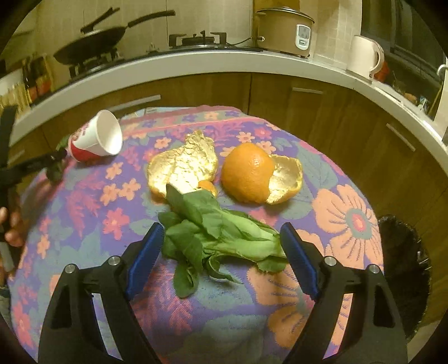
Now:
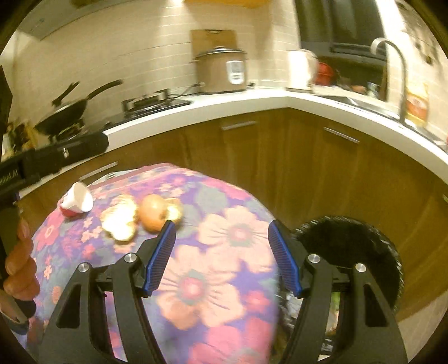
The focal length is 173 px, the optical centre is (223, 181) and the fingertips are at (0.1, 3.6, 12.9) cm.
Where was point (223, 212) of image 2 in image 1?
[337, 189]
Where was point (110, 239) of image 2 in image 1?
[159, 205]
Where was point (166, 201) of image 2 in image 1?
[274, 159]
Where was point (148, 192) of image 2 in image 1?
[218, 139]
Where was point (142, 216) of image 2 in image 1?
[235, 176]
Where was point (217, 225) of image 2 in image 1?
[335, 206]
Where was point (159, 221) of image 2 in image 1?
[265, 187]
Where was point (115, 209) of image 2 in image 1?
[174, 156]
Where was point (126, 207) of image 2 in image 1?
[198, 155]
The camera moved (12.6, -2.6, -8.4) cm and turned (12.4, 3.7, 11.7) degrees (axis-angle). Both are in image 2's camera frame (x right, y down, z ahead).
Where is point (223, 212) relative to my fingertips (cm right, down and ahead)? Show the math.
In image 1: (337, 189)
Lens distortion: too large to triangulate
Estimated depth ~ 26.3 cm
Right of the camera = (x - centre x) * depth / focal length = (223 - 223) * 26.3 / 173 = 0.0 cm
Down from the camera = (y - centre y) * depth / focal length = (212 - 181) * 26.3 / 173 = 4.7 cm
From the fingertips = (right, down, depth) - fingertips = (0.0, 4.7, 26.3) - (0.1, 3.6, 12.9) = (-0.1, 1.1, 13.4) cm
If I closed now, would that point be between the fingertips? no
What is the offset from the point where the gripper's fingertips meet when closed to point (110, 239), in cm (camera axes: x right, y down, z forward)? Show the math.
In image 1: (159, 205)
Lens distortion: too large to triangulate
Estimated depth ~ 23.5 cm
Right of the camera ~ -19.3 cm
Down from the camera ~ 9.8 cm
From the fingertips = (right, down, depth) - fingertips = (-19.3, 9.8, 23.5) - (0.1, 3.6, 12.9) = (-19.4, 6.2, 10.6) cm
If I closed now, would that point be between the fingertips? no
